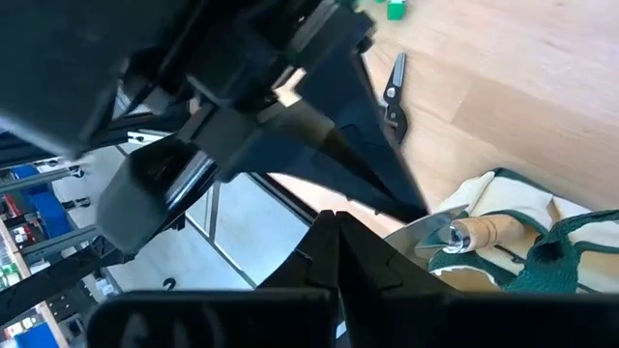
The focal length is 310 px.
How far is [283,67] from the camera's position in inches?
4.18

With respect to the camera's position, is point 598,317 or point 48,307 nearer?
point 598,317

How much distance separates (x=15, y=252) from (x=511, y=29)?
13.839ft

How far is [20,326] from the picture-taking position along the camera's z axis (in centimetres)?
270.8

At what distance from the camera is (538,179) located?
25.3cm

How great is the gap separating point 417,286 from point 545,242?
0.418ft

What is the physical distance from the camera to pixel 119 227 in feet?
0.402

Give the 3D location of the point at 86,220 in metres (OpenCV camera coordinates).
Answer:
(-2.658, 0.587, 3.728)

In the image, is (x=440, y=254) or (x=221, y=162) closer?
(x=221, y=162)

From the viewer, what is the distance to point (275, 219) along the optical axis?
1845 millimetres

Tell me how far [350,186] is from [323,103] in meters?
0.035

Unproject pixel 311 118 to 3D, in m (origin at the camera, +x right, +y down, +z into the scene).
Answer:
(0.002, -0.022, 0.128)

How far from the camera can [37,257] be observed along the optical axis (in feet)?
10.287

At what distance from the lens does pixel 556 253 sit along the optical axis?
14.2cm

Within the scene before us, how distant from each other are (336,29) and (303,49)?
0.038 ft

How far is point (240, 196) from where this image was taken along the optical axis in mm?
2004

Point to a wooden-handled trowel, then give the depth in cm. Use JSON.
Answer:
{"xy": [481, 232], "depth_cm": 16.4}

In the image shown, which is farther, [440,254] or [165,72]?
[440,254]
